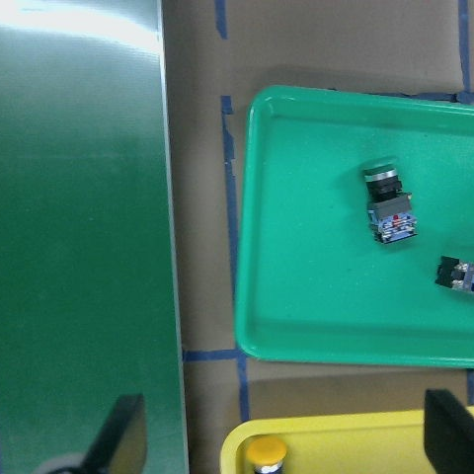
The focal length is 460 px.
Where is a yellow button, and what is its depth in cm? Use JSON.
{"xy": [267, 451], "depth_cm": 43.5}
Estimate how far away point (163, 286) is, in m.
0.372
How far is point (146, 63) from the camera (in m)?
0.360
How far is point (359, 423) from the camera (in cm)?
43.6
